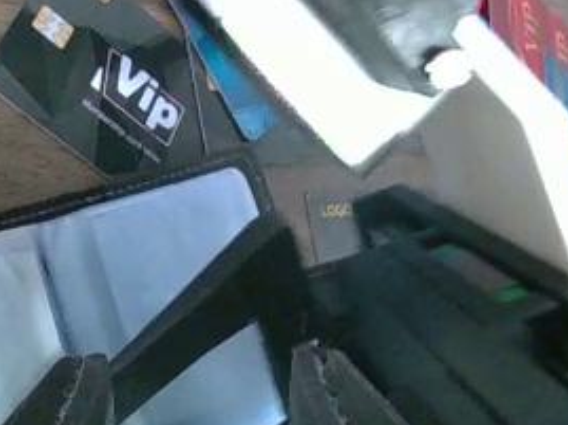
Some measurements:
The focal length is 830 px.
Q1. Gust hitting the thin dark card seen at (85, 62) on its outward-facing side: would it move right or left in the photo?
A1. Right

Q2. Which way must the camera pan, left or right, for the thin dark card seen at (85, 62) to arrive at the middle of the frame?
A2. Left

